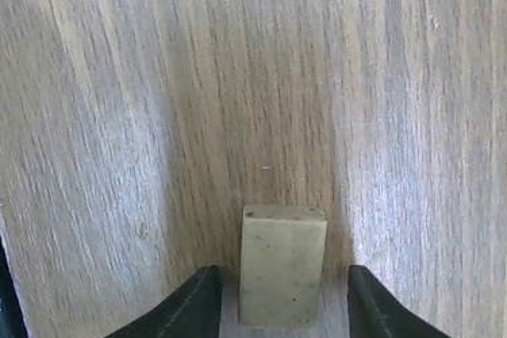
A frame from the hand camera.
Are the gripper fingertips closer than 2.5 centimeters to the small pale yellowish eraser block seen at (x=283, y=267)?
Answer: yes
